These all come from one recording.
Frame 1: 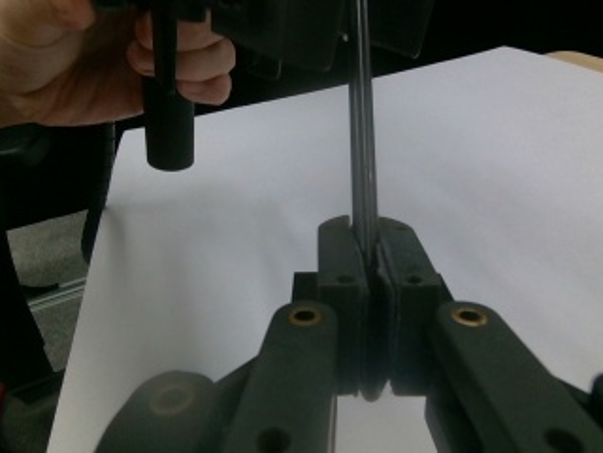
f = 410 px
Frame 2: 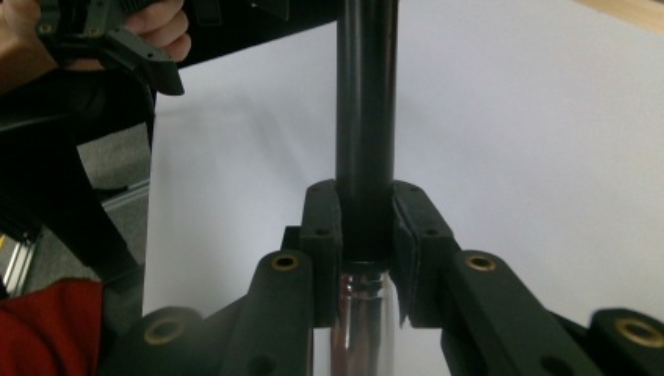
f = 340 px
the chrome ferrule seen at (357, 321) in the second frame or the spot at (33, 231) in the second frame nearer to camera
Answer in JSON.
{"value": "chrome ferrule seen at (357, 321) in the second frame"}
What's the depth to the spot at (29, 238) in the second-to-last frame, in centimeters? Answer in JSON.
{"value_cm": 153.6}
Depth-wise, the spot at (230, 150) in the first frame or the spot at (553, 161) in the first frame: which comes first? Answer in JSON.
{"value": "spot at (553, 161) in the first frame"}
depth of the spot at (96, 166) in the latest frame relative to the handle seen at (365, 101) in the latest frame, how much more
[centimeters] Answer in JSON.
{"value_cm": 135.7}
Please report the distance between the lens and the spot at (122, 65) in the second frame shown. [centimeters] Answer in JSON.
{"value_cm": 18.0}
